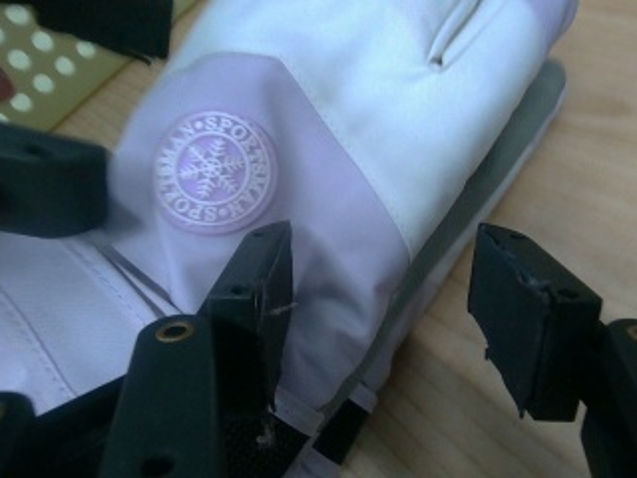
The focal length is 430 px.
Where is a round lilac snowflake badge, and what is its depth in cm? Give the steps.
Location: (215, 174)
Opposite edges: (202, 231), (228, 114)
Apparent size = √((228 - 202)² + (231 - 114)²) = 120 px
Physical size ≈ 2.4 cm
Depth = focal length × physical size / apparent size = 430 × 2.4 / 120 = 8.6 cm
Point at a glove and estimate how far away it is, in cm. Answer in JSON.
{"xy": [337, 130], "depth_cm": 9.3}
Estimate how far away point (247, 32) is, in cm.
9.5
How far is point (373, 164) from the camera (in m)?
0.09
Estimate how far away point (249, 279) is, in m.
0.07
